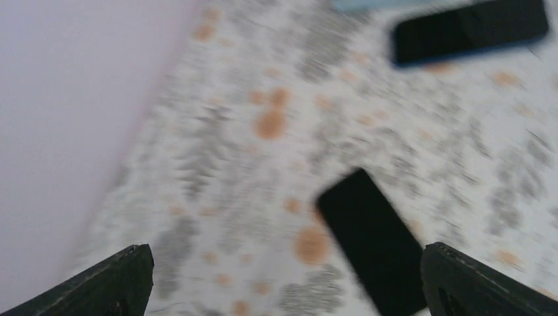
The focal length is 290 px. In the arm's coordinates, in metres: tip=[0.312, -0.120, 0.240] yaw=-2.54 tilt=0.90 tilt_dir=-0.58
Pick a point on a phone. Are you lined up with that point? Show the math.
Phone: pixel (382, 249)
Spot straight below the gripper: (385, 266)
Error right in the picture: about 0.000 m
Error up in the picture: about 0.016 m
Picture right, in the arm's axes = (cos(yaw), sin(yaw)) = (cos(-2.54), sin(-2.54)) = (-0.824, -0.566)
Picture up, in the arm's axes = (-sin(yaw), cos(yaw)) = (0.566, -0.824)
Move = error right * picture right + error up * picture up = 0.000 * (-0.824, -0.566) + 0.016 * (0.566, -0.824) = (0.009, -0.013) m
Target = tip + move = (0.312, -0.120) + (0.009, -0.013) = (0.321, -0.133) m
Distance to move = sqrt(0.009^2 + (-0.013)^2) = 0.016 m
Lined up (within 0.02 m)? 0.016 < 0.02, so yes
